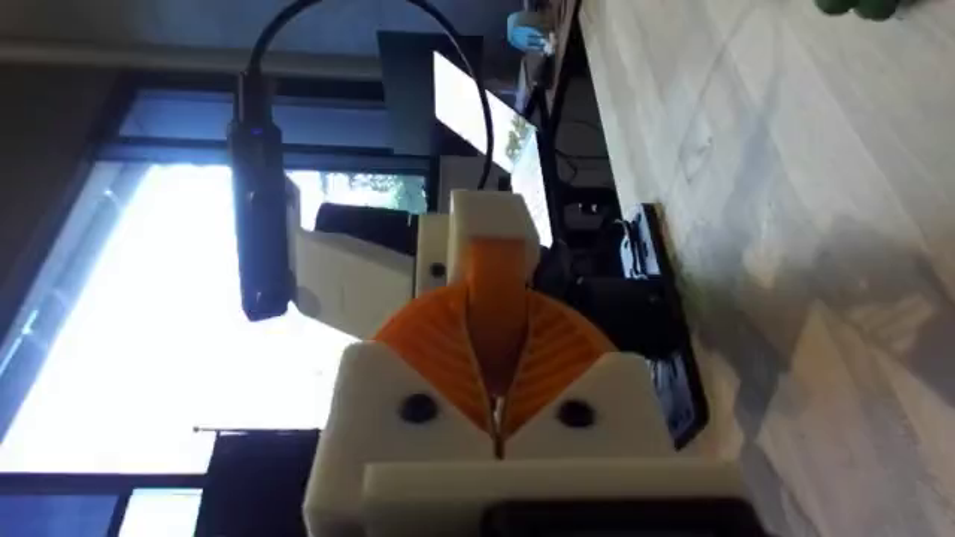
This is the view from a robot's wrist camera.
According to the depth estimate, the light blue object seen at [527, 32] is 1427 mm from the camera.
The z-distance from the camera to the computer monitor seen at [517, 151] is 1028 mm.
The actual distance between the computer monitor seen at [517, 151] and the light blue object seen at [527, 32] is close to 562 mm.
